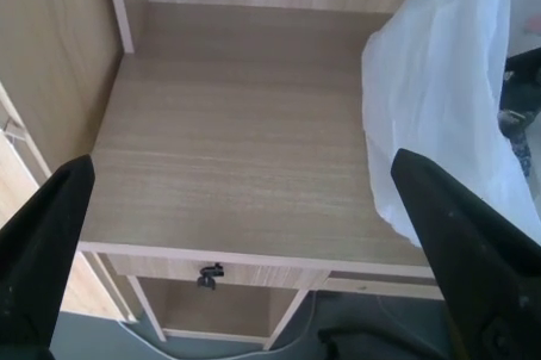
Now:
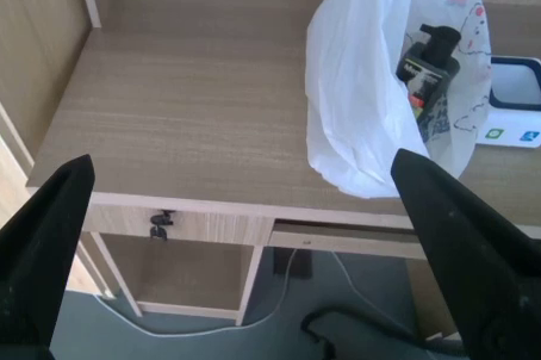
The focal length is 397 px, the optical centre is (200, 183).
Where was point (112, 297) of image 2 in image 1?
[135, 321]
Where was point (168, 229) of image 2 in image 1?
[217, 279]
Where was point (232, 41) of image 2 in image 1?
[276, 67]
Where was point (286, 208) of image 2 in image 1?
[348, 262]
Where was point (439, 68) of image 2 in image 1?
[522, 108]
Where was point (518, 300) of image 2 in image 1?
on the gripper
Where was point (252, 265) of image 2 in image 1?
[293, 303]
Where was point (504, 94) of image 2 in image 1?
out of view
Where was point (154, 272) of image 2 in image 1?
[179, 297]
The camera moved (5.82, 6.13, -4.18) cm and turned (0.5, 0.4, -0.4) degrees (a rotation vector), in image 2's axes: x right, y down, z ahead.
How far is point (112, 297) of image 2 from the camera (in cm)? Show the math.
Match in image 1: (135, 321)
Lens distortion: small
With the camera's turn undone = (135, 321) rotated by (-0.5, -0.4, 0.4) degrees = (131, 325)
Shift in y = 325 - 297 = 28 px
Pixels from centre = 325 - 183 = 142 px
Depth = (focal length * move down - pixels from centre * move ahead) / shift = (397 * 6.13 - 142 * (-4.18)) / 28 = (2433.61 - (-593.56)) / 28 = 3027.17 / 28 = 108.1 cm
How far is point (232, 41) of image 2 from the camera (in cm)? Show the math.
Match in image 1: (276, 67)
Lens distortion: small
With the camera's turn undone = (276, 67) rotated by (-0.5, -0.4, 0.4) degrees = (274, 71)
Shift in x = 274 - 232 = 42 px
Pixels from centre = 274 - 200 = 74 px
Depth = (focal length * move right - pixels from centre * move ahead) / shift = (397 * 5.82 - 74 * (-4.18)) / 42 = (2310.54 - (-309.32)) / 42 = 2619.86 / 42 = 62.4 cm
